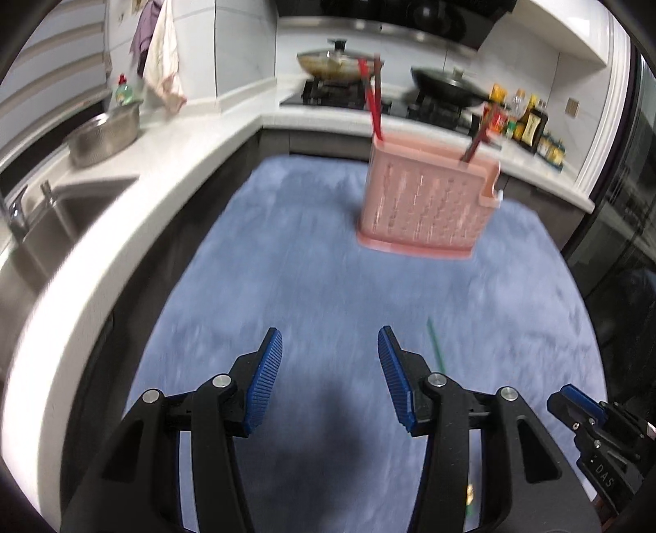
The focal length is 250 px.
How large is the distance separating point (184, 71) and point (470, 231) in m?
0.83

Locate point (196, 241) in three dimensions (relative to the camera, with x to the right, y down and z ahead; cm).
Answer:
(-25.2, -4.8, 43.5)

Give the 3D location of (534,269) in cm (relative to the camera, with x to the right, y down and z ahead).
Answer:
(37.5, 0.5, 34.8)

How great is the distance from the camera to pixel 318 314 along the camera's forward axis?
0.27m

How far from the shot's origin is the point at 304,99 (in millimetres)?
710

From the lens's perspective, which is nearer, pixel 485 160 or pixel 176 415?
pixel 176 415

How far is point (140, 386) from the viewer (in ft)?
0.62

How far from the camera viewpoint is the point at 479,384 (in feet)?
0.73

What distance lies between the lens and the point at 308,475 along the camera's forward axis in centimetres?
16.2

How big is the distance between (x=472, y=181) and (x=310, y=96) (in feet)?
2.37

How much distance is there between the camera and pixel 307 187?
43.3cm

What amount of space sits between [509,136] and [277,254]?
119.5 centimetres

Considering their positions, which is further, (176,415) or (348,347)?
(348,347)

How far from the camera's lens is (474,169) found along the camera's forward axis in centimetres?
23.6

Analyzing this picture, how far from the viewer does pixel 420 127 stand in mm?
621

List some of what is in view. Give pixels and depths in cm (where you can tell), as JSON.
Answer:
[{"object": "blue mat", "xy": [312, 279], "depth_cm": 30.2}, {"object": "white L-shaped counter", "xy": [230, 140], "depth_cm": 46.0}, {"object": "stove", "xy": [340, 96], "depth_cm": 75.7}, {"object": "sink", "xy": [53, 230]}, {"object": "steel bowl", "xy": [105, 135]}, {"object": "pink utensil holder", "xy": [427, 201], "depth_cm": 28.1}]

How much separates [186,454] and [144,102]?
0.94 meters

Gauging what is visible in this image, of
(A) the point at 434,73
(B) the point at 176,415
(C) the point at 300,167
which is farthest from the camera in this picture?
(A) the point at 434,73
